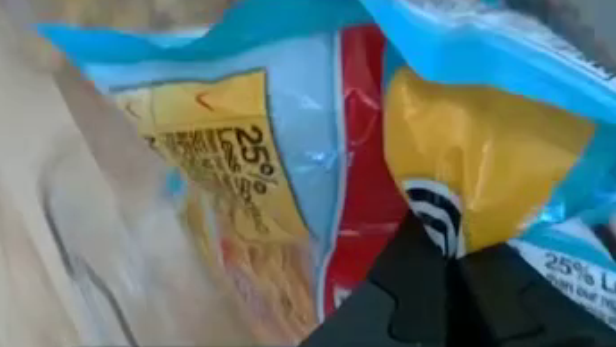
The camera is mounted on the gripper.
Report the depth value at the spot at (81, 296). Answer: Around 31.8 cm
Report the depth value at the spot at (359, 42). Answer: Around 10.4 cm
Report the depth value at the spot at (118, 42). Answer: Around 12.0 cm
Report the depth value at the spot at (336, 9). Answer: Around 10.3 cm
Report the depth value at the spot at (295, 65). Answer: Around 10.8 cm
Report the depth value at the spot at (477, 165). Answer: Around 9.0 cm
